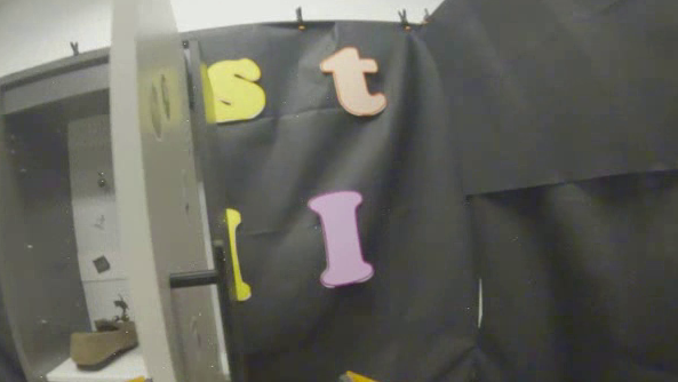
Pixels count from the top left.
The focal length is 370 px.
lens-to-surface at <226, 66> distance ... 1103 mm
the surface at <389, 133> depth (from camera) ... 1162 mm
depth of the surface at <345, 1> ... 1323 mm
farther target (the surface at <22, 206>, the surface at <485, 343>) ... the surface at <485, 343>
